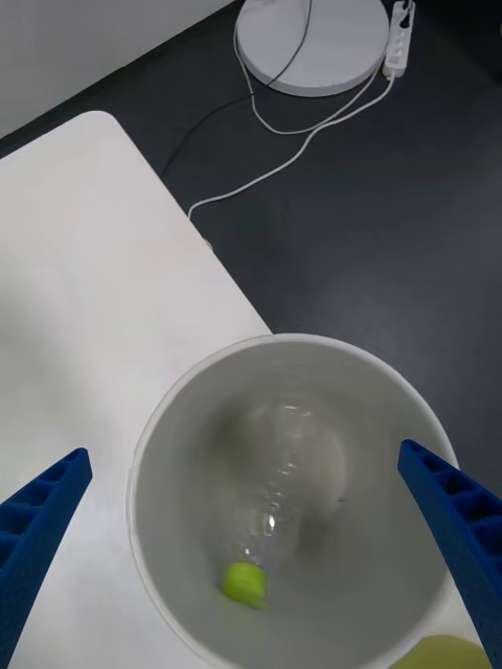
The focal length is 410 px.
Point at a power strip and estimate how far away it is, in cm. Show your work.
Location: (402, 24)
Opposite edges: (389, 37), (410, 40)
Span in the image = sqrt((410 - 389)^2 + (40 - 37)^2) = 21 px
True span ≈ 7.5 cm
Distance = focal length * true span / span in the image = 410 * 7.5 / 21 = 146.4 cm
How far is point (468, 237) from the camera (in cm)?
133.2
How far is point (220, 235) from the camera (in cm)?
136.1
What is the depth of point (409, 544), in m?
0.284
